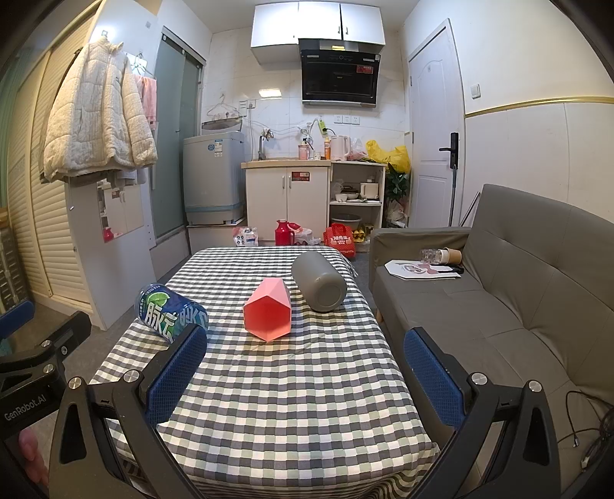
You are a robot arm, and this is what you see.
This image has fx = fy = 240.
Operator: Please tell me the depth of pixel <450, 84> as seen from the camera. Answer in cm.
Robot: 107.8 centimetres.
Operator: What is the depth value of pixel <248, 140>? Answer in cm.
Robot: 211.5 centimetres.
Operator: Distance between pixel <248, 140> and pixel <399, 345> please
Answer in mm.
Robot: Straight line: 2222 millimetres.
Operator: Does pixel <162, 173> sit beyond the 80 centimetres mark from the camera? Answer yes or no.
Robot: yes
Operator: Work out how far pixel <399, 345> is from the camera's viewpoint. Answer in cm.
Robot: About 69.8 centimetres.
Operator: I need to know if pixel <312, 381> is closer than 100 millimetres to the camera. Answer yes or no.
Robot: no
